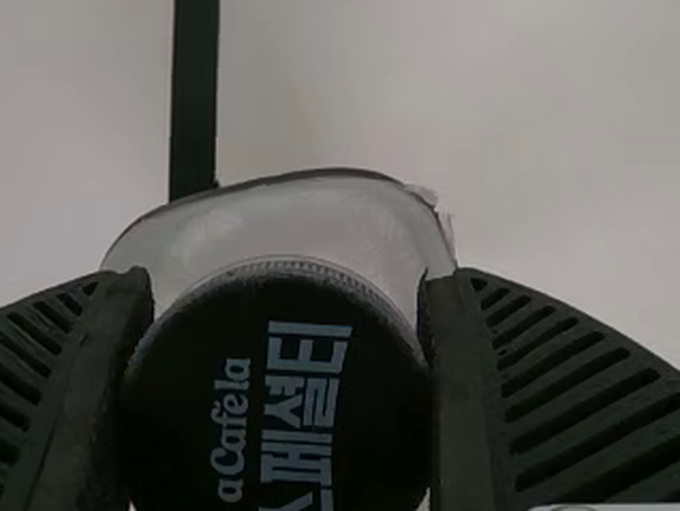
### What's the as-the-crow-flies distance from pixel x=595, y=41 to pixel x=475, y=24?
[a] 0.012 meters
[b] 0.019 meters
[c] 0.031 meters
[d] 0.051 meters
d

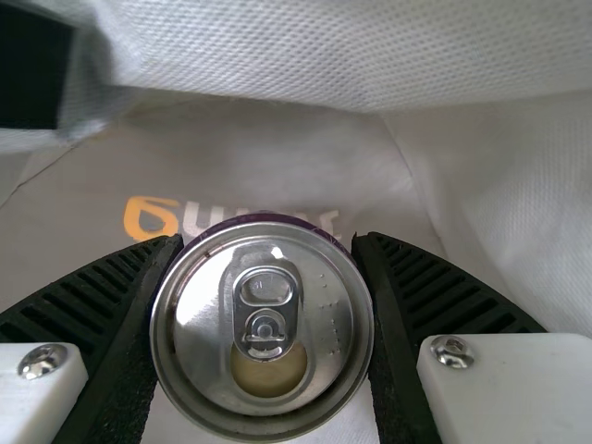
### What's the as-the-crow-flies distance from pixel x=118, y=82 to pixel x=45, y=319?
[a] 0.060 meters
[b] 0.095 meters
a

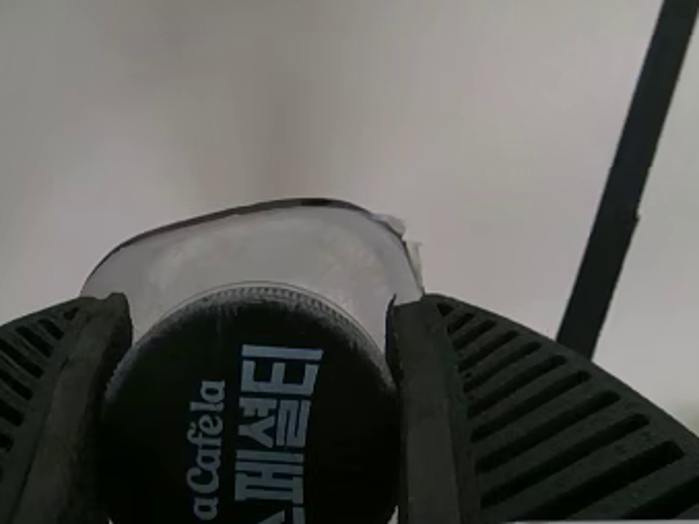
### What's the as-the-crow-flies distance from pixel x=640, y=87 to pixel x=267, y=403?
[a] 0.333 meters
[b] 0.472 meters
a

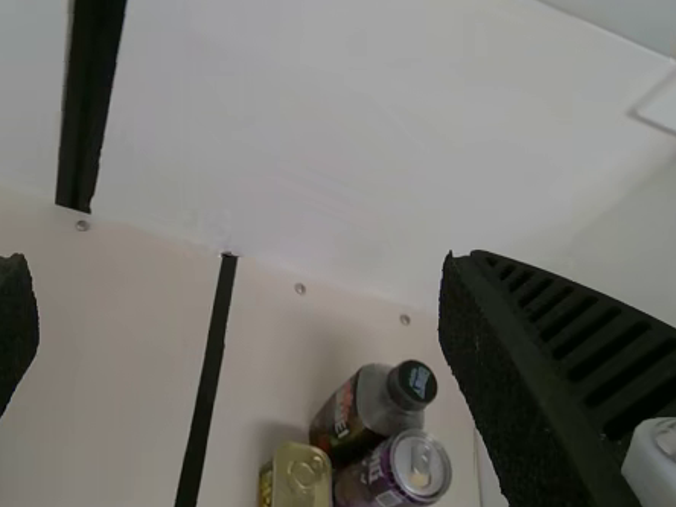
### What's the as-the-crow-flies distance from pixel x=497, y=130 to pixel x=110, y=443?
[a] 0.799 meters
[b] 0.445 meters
b

